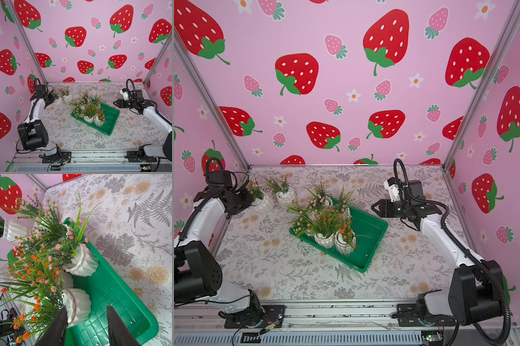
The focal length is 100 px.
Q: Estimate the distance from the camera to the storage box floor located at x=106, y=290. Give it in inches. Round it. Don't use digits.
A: eleven inches
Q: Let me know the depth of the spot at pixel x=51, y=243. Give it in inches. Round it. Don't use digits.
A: thirteen inches
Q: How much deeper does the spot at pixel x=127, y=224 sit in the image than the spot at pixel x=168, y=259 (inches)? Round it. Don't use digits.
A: three inches
